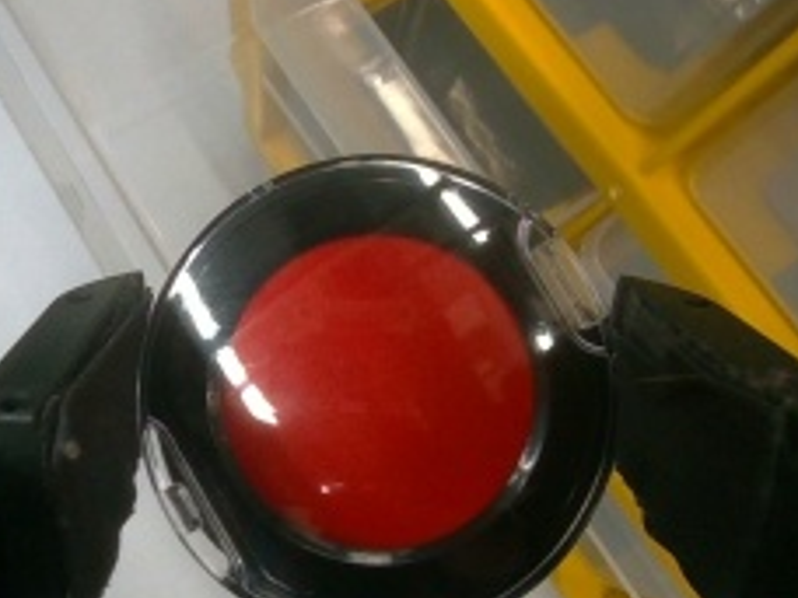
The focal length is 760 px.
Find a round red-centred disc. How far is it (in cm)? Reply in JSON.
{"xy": [376, 368], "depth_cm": 8.2}
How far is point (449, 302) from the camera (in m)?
0.08
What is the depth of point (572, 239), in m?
0.17
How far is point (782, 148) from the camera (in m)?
0.12
